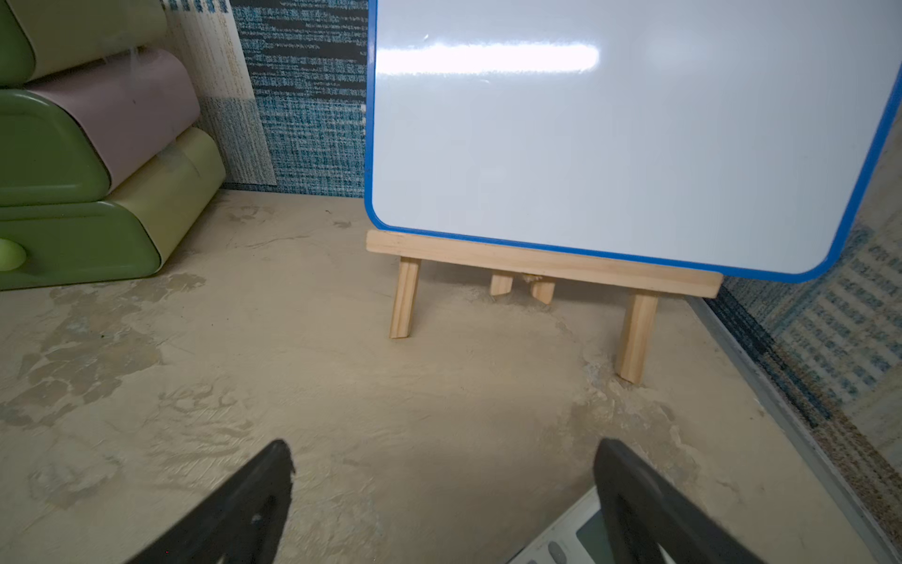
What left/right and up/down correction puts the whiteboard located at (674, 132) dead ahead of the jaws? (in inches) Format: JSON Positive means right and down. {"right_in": 5.3, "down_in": -3.0}
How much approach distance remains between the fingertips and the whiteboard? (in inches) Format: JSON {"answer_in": 5.6}
